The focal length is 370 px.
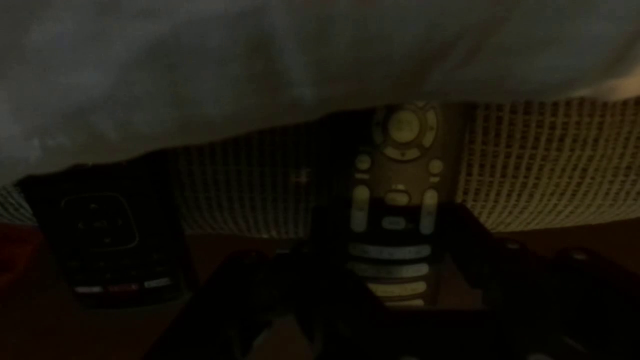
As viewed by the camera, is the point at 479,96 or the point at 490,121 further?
the point at 490,121

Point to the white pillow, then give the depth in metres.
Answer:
[300, 55], 0.065 metres

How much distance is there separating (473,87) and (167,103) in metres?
0.063

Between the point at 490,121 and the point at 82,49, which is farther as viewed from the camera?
the point at 490,121

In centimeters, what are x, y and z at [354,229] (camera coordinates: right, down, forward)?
(1.2, 1.7, 13.8)

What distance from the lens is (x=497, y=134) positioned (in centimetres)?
14.5

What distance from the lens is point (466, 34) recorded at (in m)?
0.066

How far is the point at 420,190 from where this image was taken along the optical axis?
0.444 ft

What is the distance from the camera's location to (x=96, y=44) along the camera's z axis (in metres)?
0.061

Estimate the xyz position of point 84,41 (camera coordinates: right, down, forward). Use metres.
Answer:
(-0.039, -0.023, 0.060)

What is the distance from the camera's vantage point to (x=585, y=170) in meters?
0.154

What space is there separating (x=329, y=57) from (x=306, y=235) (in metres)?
0.132

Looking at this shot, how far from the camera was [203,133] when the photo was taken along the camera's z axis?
79mm

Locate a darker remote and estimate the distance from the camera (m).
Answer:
[102,225], 0.150 m

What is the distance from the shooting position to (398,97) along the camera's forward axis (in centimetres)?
8.0

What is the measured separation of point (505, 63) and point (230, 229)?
15.3 cm

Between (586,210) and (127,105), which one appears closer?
(127,105)

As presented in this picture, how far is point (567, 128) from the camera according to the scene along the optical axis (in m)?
0.142

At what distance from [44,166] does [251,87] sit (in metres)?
0.049
